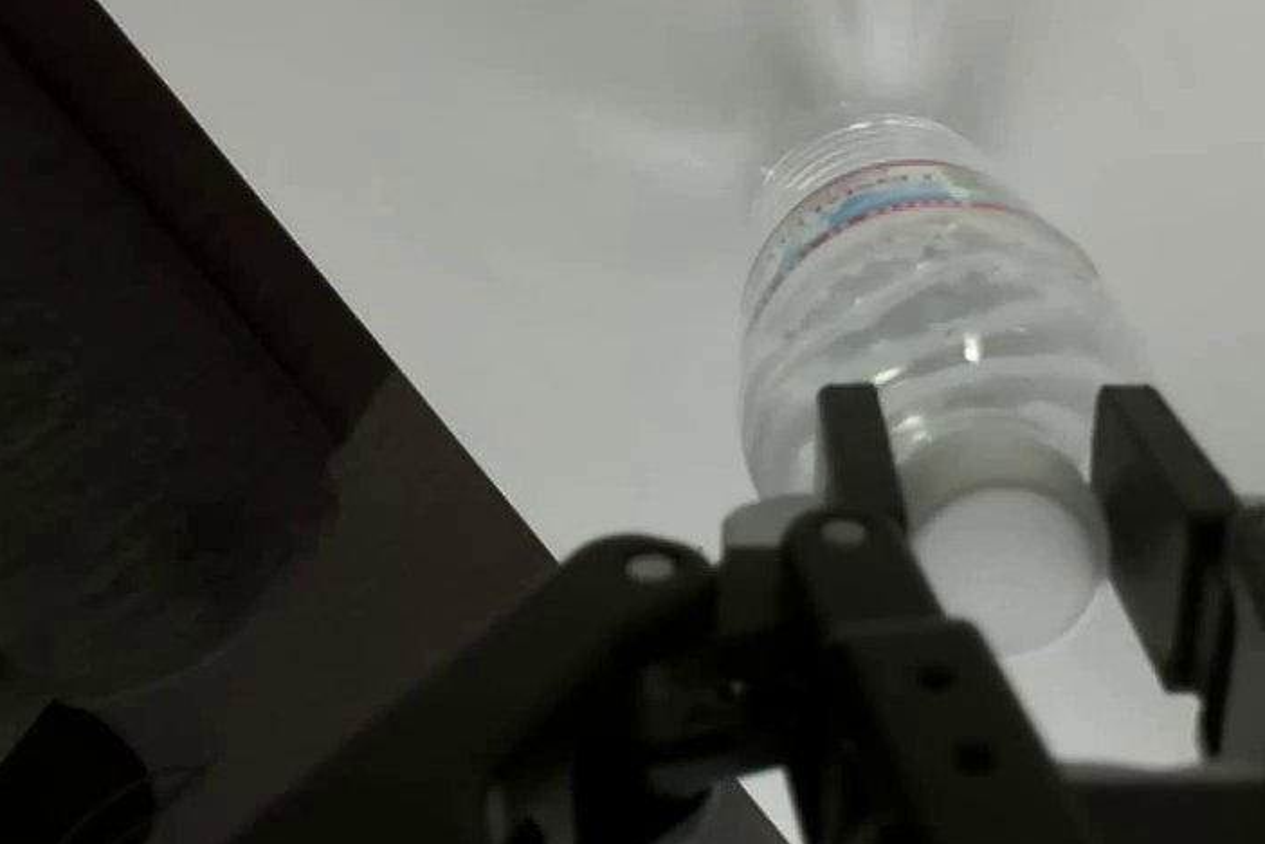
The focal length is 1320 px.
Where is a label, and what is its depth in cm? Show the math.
Location: (910, 184)
Endpoints: (757, 260), (985, 176)
Apparent size = √((985 − 757)² + (260 − 176)²) = 243 px
Real size ≈ 4.3 cm
Distance = focal length × real size / apparent size = 1320 × 4.3 / 243 = 23.4 cm
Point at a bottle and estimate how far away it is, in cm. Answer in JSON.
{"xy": [927, 293], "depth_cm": 19.2}
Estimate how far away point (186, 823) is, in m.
1.507
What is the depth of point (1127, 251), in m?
0.352
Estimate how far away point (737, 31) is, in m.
0.331
